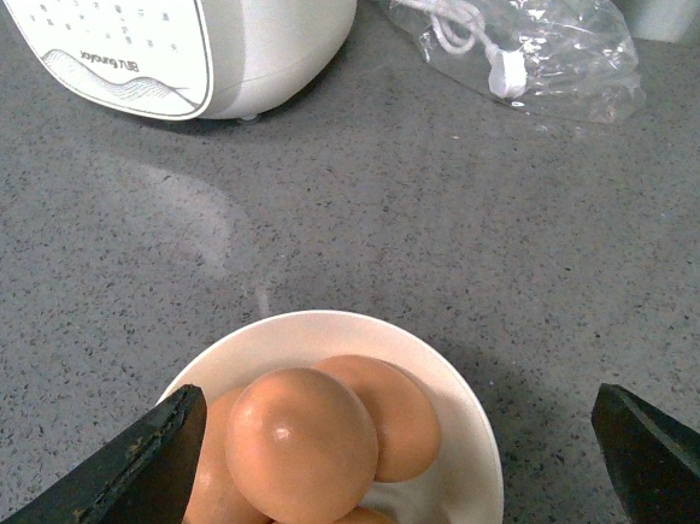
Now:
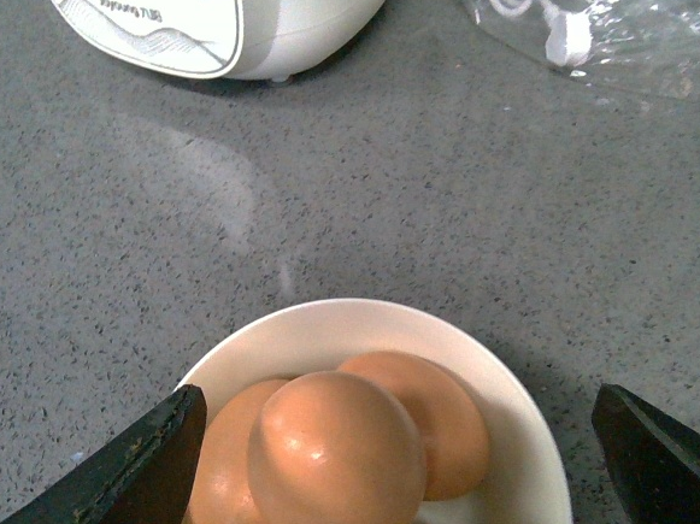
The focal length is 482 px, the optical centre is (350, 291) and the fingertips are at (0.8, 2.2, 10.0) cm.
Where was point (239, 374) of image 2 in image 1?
[218, 381]
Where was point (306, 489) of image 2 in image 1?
[275, 463]
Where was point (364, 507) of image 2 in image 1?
[323, 476]
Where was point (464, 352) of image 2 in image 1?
[416, 353]
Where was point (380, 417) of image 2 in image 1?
[335, 402]
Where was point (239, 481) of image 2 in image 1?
[221, 467]
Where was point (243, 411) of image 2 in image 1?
[223, 411]
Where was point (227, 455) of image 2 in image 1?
[210, 448]
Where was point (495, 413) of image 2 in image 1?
[443, 405]
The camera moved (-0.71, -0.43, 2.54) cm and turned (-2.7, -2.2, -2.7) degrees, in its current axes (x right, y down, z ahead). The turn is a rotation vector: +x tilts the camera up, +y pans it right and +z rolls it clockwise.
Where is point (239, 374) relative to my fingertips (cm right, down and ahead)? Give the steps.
Same point in image 1: (218, 381)
Lens distortion: small
Corrected for the turn = (218, 381) rotated by (2.7, 2.2, 2.7) degrees = (235, 351)
Disparity in y = 351 − 374 = -23 px
Pixels from centre = 351 − 291 = 60 px
Depth = (focal length × move down − pixels from centre × move ahead) / disparity = (482 × (-0.43) − 60 × 2.54) / (-23) = (-207.26 − 152.4) / (-23) = -359.66 / (-23) = 15.6 cm
Right of the camera = (x − centre x) × depth / focal length = (239 − 350) × 15.6 / 482 = -3.6 cm
Down from the camera = (y − centre y) × depth / focal length = (374 − 291) × 15.6 / 482 = 2.7 cm
From the fingertips = (right, down, depth) − fingertips = (-3.6, 2.7, 15.6) − (0.8, 2.2, 10.0) = (-4.4, 0.5, 5.6) cm
Is that point where the fingertips would close? no
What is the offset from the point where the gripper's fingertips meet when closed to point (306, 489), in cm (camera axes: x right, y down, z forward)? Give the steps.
Same point in image 1: (275, 463)
Lens distortion: small
Corrected for the turn = (275, 463) rotated by (2.7, 2.2, 2.7) degrees = (288, 434)
Disparity in y = 434 − 489 = -55 px
Pixels from centre = 434 − 291 = 143 px
Depth = (focal length × move down − pixels from centre × move ahead) / disparity = (482 × (-0.43) − 143 × 2.54) / (-55) = (-207.26 − 363.22) / (-55) = -570.48 / (-55) = 10.4 cm
Right of the camera = (x − centre x) × depth / focal length = (306 − 350) × 10.4 / 482 = -0.9 cm
Down from the camera = (y − centre y) × depth / focal length = (489 − 291) × 10.4 / 482 = 4.3 cm
From the fingertips = (right, down, depth) − fingertips = (-0.9, 4.3, 10.4) − (0.8, 2.2, 10.0) = (-1.7, 2.1, 0.4) cm
Is that point where the fingertips would close? no
